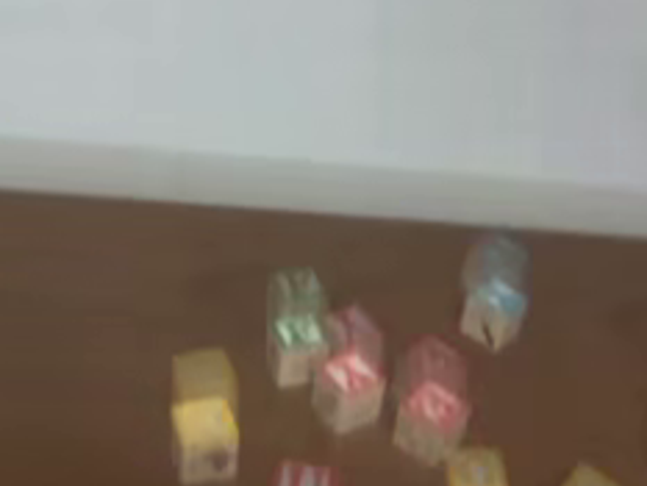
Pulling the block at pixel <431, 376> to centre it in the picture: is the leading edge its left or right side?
Left
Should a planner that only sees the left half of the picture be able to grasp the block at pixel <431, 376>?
No
